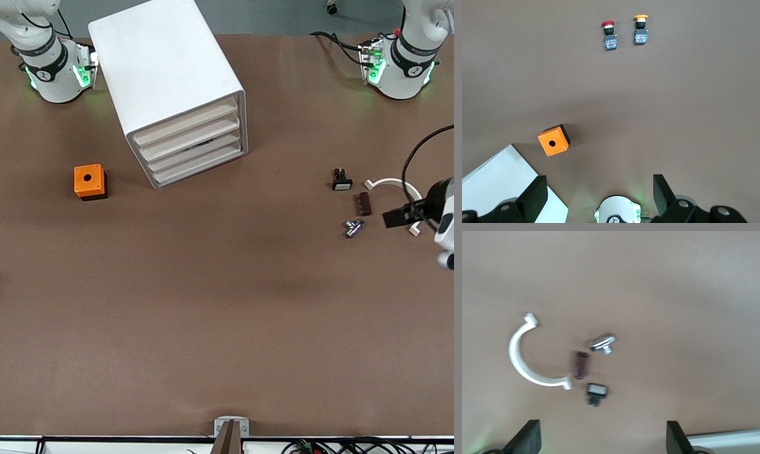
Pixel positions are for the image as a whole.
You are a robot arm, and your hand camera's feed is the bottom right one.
> the camera and the clip at (516, 353) more than 8.5 inches apart?
Yes.
> Report the depth value at point (518, 402).
About 22.3 inches.
> Given point (583, 382) and point (602, 237), return the one closer to the camera.
Point (602, 237).
> Where along the depth axis is point (468, 413), counting from the camera?
About 22.9 inches.
> depth of point (470, 280)
About 17.3 inches.
